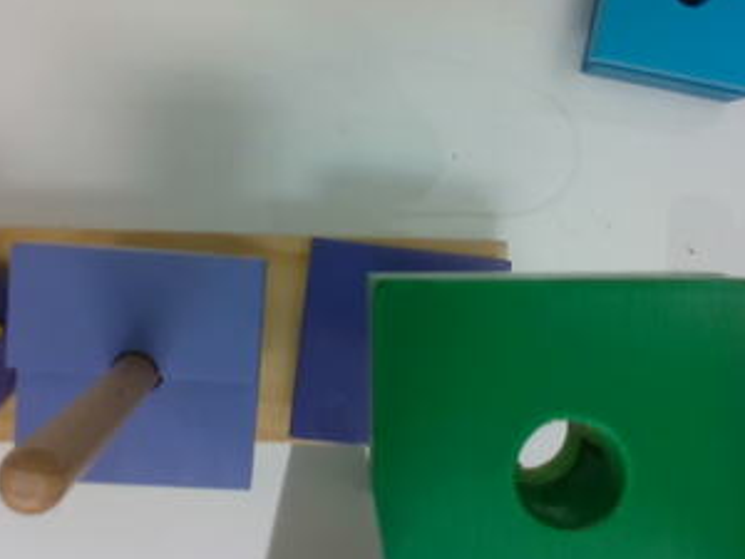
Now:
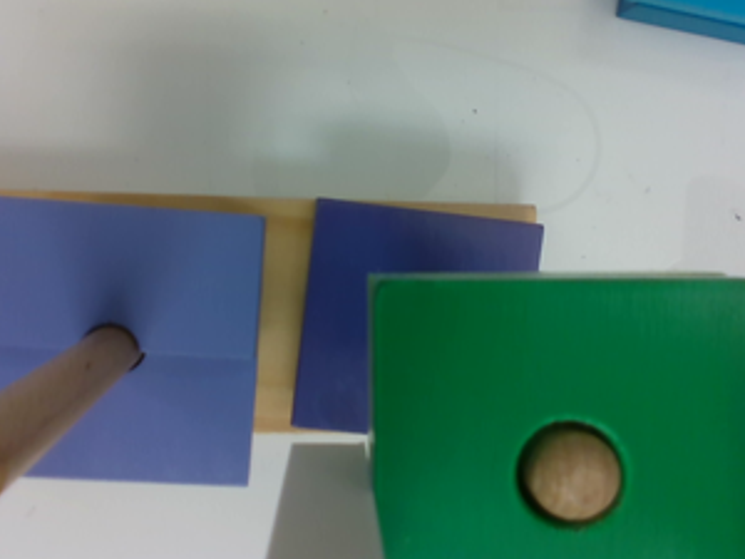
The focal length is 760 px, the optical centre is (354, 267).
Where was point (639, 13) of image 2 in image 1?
[601, 71]
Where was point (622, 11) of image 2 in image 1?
[585, 68]
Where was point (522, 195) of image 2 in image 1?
[497, 230]
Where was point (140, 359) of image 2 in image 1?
[159, 381]
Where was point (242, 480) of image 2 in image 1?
[245, 485]
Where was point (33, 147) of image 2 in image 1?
[62, 188]
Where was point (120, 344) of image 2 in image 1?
[143, 370]
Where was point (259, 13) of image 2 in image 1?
[263, 70]
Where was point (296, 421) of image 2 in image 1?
[294, 432]
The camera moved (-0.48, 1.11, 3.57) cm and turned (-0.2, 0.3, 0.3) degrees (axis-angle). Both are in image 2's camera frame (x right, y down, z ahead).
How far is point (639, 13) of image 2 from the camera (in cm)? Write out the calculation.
Match in image 1: (601, 71)
Lens distortion: small
With the camera's turn undone = (601, 71) rotated by (0.2, -0.3, -0.3) degrees = (596, 67)
Parallax in y = 67 − 13 = 54 px
Pixels from centre = 67 − 267 = -200 px
Depth = (focal length × move down − pixels from centre × move ahead) ÷ parallax = (760 × 1.11 − (-200) × 3.57) ÷ 54 = (843.6 − (-714)) ÷ 54 = 1557.6 ÷ 54 = 28.8 cm
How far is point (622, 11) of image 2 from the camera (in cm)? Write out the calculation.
Match in image 1: (585, 68)
Lens distortion: small
With the camera's turn undone = (585, 68) rotated by (0.2, -0.3, -0.3) degrees = (580, 64)
Parallax in y = 64 − 11 = 53 px
Pixels from centre = 64 − 267 = -203 px
Depth = (focal length × move down − pixels from centre × move ahead) ÷ parallax = (760 × 1.11 − (-203) × 3.57) ÷ 53 = (843.6 − (-724.71)) ÷ 53 = 1568.31 ÷ 53 = 29.6 cm
